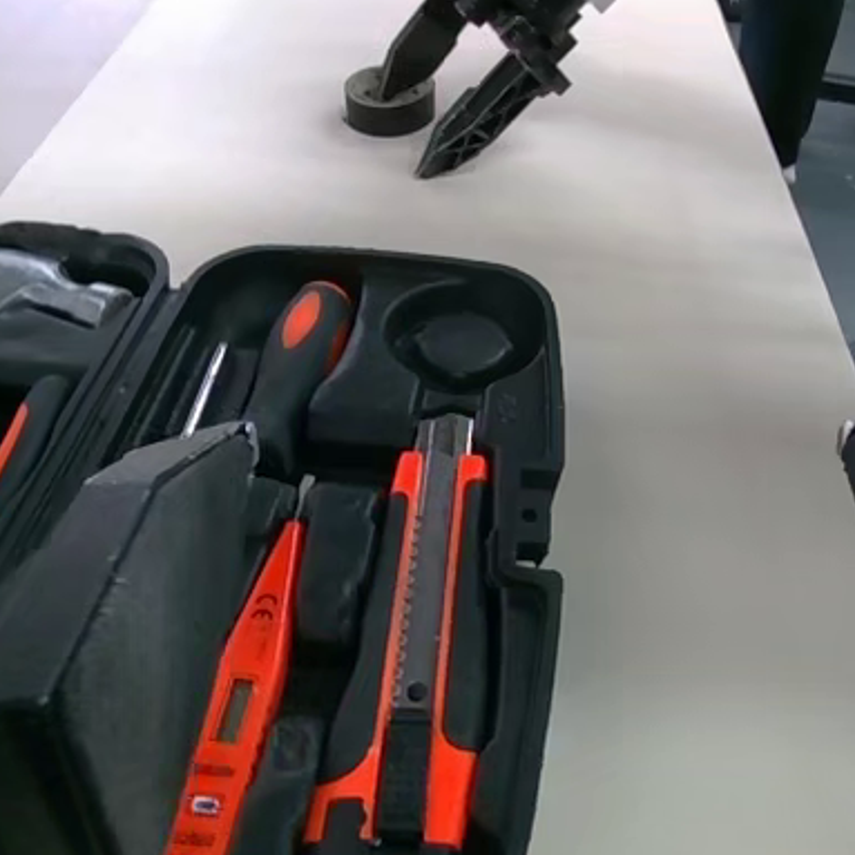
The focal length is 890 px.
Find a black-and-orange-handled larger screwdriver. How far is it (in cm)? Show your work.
Position in the image: (407, 731)
Edges: (364, 629), (485, 659)
Size in the image = √((485 - 364)² + (659 - 629)²) = 125 px
Actual size ≈ 3.3 cm
Depth = focal length × actual size / size in the image = 890 × 3.3 / 125 = 23.5 cm
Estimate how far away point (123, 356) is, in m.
0.295
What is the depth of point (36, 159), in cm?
41.4
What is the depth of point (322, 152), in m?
0.432
